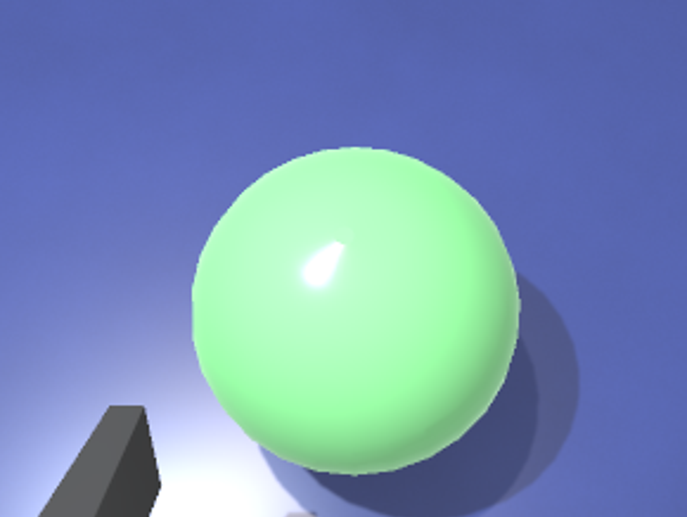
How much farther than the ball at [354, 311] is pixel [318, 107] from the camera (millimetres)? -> 83
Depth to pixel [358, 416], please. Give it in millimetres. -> 132
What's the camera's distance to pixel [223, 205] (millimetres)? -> 202
